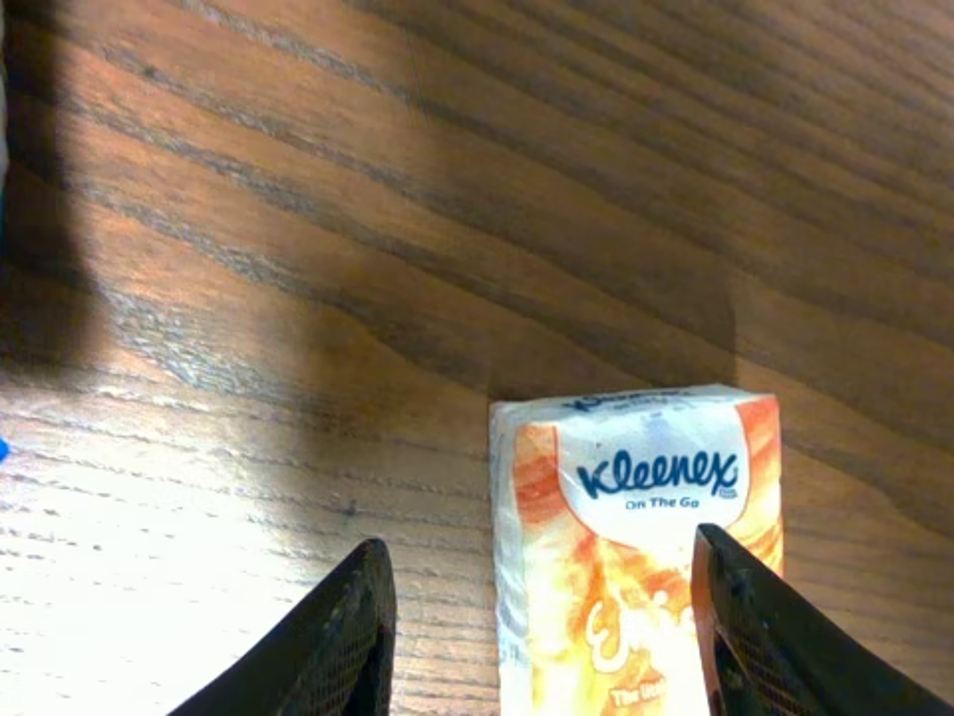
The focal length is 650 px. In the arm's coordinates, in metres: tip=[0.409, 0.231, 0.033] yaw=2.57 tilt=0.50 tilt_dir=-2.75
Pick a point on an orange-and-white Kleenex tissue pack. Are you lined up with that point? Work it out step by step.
Orange-and-white Kleenex tissue pack: at (627, 466)
Spot straight below the gripper: (486, 541)
Gap right in the picture ≈ 0.022 m
Gap up in the picture ≈ 0.015 m
Picture right, in the arm's axes = (cos(yaw), sin(yaw)) = (cos(2.57), sin(2.57)) = (-0.841, 0.541)
Picture up, in the arm's axes = (-sin(yaw), cos(yaw)) = (-0.541, -0.841)
Move = gap right × picture right + gap up × picture up = 0.022 × (-0.841, 0.541) + 0.015 × (-0.541, -0.841) = (-0.027, -0.001) m
Target = tip + move = (0.409, 0.231) + (-0.027, -0.001) = (0.382, 0.230) m
Length of the move = √((-0.027)² + (-0.001)²) = 0.027 m
Lined up (within 0.02 m)? 0.027 ≥ 0.02, so no
